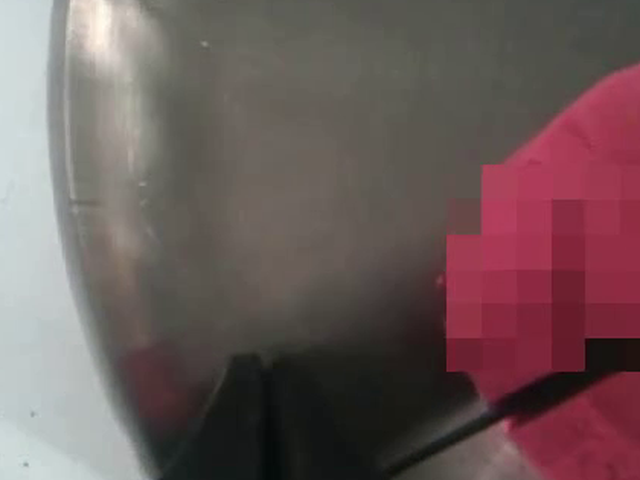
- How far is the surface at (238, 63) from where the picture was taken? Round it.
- Looks like 13 centimeters.
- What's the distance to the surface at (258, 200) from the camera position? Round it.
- It's 13 centimeters away.
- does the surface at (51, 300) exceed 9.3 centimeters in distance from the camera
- Yes
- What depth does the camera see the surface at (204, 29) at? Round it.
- Depth: 13 centimeters.
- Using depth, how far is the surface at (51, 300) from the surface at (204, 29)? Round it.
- About 6 centimeters.
